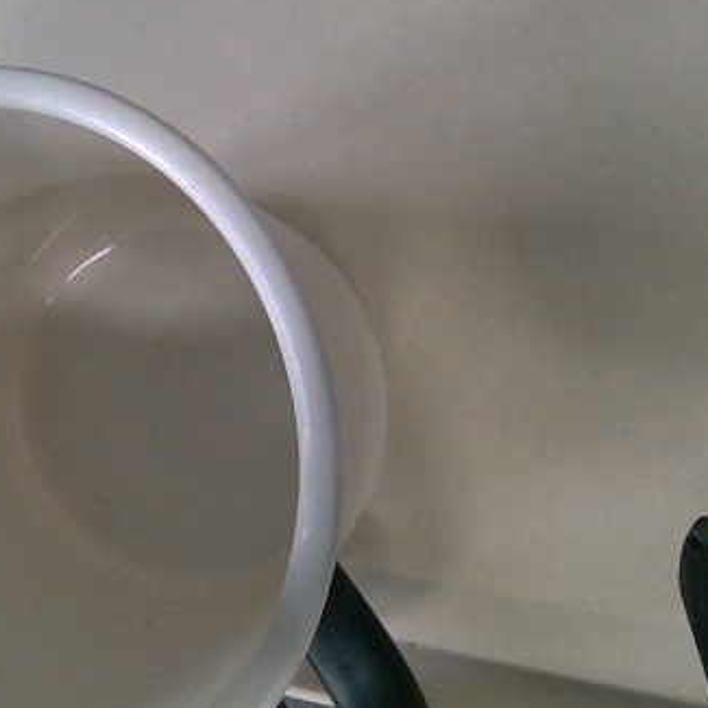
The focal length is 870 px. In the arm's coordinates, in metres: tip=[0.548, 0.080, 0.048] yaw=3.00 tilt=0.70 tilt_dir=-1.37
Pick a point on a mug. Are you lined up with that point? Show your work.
Mug: at (155, 465)
Spot straight below the gripper: (319, 540)
Gap right in the image ≈ -0.050 m
Gap up in the image ≈ 0.007 m
Image right, in the arm's axes = (cos(yaw), sin(yaw)) = (cos(3.00), sin(3.00)) = (-0.990, 0.141)
Image up, in the arm's axes = (-sin(yaw), cos(yaw)) = (-0.141, -0.990)
Move = gap right × image right + gap up × image up = -0.050 × (-0.990, 0.141) + 0.007 × (-0.141, -0.990) = (0.049, -0.014) m
Target = tip + move = (0.548, 0.080) + (0.049, -0.014) = (0.597, 0.066) m
Length of the move = √(0.049² + (-0.014)²) = 0.051 m
Lined up (within 0.02 m)? 0.051 ≥ 0.02, so no
